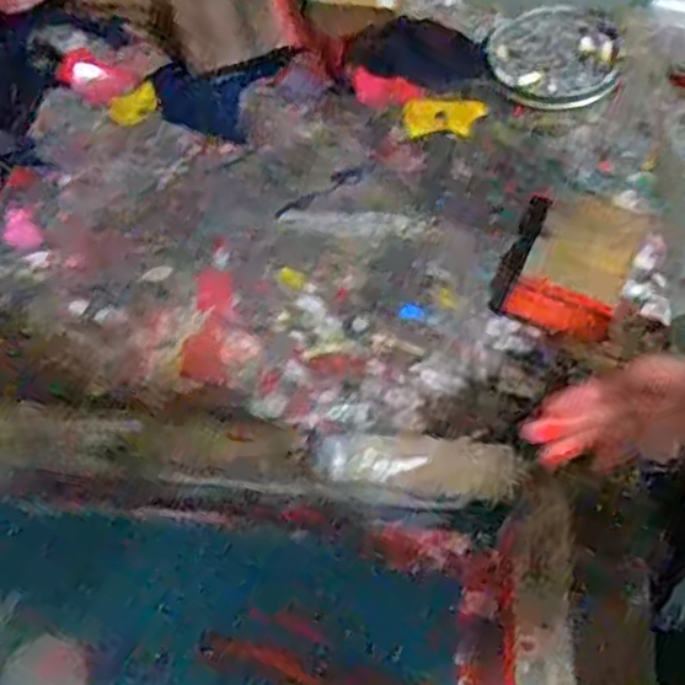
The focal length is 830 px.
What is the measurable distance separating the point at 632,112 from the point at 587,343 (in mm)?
200

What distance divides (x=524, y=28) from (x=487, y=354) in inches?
11.21

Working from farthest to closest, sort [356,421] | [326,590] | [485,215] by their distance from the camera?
[485,215], [356,421], [326,590]

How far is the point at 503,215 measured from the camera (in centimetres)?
55.4

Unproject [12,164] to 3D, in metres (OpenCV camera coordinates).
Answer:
(-0.234, -0.127, 0.584)

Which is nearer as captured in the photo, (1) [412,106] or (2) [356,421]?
(2) [356,421]

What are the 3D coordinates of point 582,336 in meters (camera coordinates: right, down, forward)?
(0.143, -0.004, 0.497)

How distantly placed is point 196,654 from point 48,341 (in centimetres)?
21.2

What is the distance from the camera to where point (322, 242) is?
0.546m

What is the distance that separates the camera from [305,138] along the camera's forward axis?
1.942ft

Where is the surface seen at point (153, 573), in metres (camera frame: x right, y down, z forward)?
(-0.098, 0.120, 0.432)

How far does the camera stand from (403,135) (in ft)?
1.946

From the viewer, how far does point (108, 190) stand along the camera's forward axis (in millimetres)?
575

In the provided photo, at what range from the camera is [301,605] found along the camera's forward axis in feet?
1.406

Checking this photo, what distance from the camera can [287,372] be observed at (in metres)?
0.500

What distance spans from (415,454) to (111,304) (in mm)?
222

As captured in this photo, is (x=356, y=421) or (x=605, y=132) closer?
(x=356, y=421)

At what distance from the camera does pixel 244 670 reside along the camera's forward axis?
41.2 cm

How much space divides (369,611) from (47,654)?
6.39 inches

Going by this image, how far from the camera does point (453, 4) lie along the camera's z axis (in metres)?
0.660

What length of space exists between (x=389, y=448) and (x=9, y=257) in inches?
11.41

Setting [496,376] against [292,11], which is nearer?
[496,376]

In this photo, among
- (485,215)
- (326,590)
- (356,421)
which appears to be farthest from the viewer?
(485,215)
